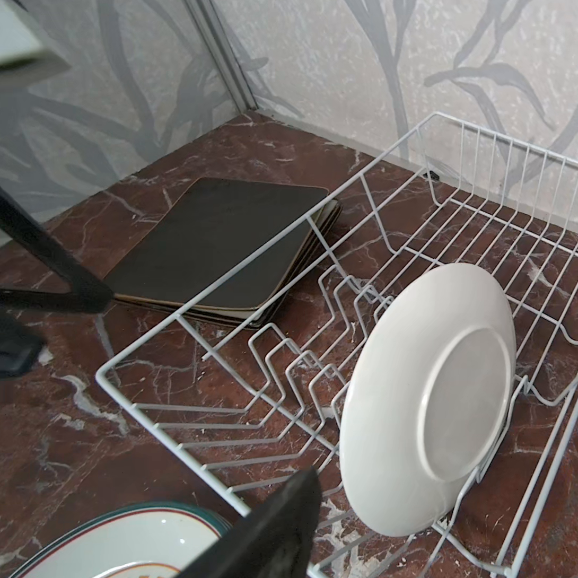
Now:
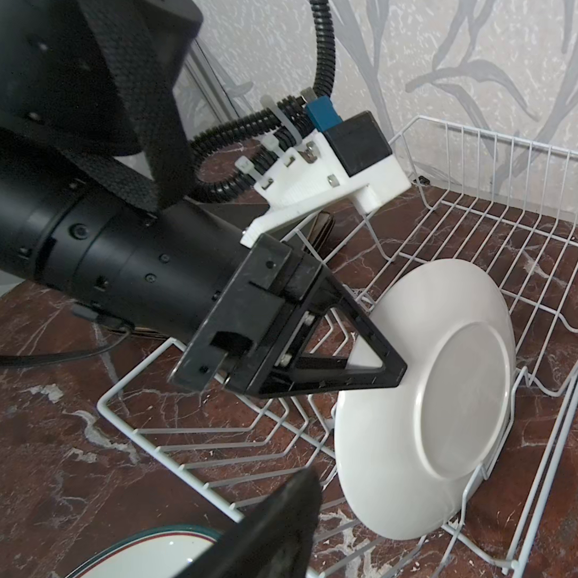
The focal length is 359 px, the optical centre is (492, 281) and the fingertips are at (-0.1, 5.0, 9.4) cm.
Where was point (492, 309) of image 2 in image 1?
[498, 316]
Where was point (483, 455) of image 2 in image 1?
[478, 459]
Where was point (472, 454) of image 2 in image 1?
[468, 457]
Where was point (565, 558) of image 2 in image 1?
[549, 566]
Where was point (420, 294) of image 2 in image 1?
[431, 295]
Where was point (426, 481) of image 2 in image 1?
[423, 481]
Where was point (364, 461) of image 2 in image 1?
[367, 457]
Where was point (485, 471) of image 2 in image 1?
[479, 475]
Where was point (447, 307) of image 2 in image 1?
[456, 311]
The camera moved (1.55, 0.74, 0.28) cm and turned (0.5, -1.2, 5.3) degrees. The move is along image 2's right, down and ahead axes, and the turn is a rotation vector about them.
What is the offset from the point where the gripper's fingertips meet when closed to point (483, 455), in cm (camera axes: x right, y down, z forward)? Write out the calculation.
Same point in image 1: (478, 459)
Lens distortion: small
With the camera's turn undone = (478, 459) rotated by (-0.5, 1.2, -5.3) degrees = (502, 463)
Disparity in x = 502 - 483 = 19 px
Pixels from centre = 502 - 492 = 10 px
Depth = (focal length · move right - pixels from centre · move ahead) / disparity = (359 · 1.55 - 10 · 0.28) / 19 = (556.45 - 2.8) / 19 = 553.65 / 19 = 29.1 cm
Right of the camera ≈ -0.7 cm
Down from the camera ≈ 13.2 cm
From the fingertips = (right, down, depth) - fingertips = (-0.7, 13.2, 29.1) - (-0.1, 5.0, 9.4) = (-0.6, 8.2, 19.7) cm
Between the fingers? no
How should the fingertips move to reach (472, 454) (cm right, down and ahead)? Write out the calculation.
Same point in image 1: (468, 457)
Lens distortion: small
With the camera's turn undone = (468, 457) rotated by (-0.5, 1.2, -5.3) degrees = (492, 462)
Disparity in x = 492 - 472 = 20 px
Pixels from centre = 492 - 492 = 0 px
Depth = (focal length · move right - pixels from centre · move ahead) / disparity = (359 · 1.55 - 0 · 0.28) / 20 = (556.45 - 0) / 20 = 556.45 / 20 = 27.8 cm
Right of the camera ≈ -1.5 cm
Down from the camera ≈ 12.5 cm
From the fingertips = (right, down, depth) - fingertips = (-1.5, 12.5, 27.8) - (-0.1, 5.0, 9.4) = (-1.4, 7.5, 18.4) cm
Between the fingers? no
